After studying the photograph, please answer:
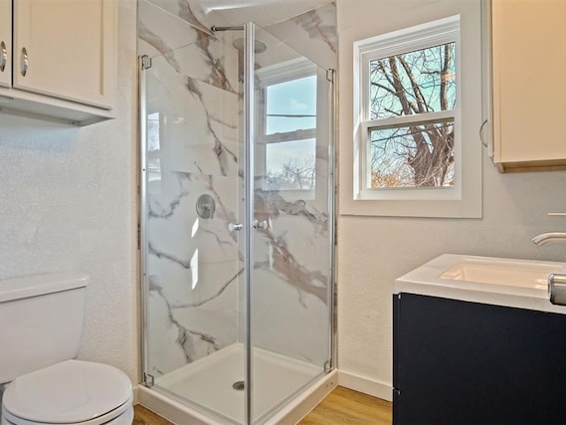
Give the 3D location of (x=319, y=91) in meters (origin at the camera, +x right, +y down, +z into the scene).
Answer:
(0.22, -0.72, 2.18)

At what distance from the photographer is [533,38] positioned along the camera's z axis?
1.25 meters

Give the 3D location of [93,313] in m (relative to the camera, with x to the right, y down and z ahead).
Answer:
(-0.92, 0.49, 1.81)

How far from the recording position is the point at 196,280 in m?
2.32

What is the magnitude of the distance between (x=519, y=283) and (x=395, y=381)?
68 centimetres

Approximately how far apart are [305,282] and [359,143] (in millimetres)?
886

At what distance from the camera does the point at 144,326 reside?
6.70 feet

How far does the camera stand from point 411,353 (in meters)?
1.11

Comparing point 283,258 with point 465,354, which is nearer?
point 465,354

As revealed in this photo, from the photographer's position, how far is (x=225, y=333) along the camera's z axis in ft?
7.32

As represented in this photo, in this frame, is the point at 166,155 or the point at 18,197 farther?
the point at 166,155

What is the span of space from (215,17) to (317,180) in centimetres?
129

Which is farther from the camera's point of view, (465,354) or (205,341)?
(205,341)

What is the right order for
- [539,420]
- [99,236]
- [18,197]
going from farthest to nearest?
[99,236]
[18,197]
[539,420]

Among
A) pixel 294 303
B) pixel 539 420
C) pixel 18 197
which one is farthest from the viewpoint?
pixel 294 303

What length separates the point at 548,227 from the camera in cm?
161

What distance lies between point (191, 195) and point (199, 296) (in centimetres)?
63

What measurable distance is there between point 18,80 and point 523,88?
1.72 meters

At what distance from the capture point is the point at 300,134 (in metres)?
2.16

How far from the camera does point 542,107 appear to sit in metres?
1.23

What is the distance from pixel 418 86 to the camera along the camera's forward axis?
2.07 metres

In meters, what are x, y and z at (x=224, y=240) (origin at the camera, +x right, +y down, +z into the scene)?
(-0.35, 0.17, 2.22)

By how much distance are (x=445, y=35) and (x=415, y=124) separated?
48 cm
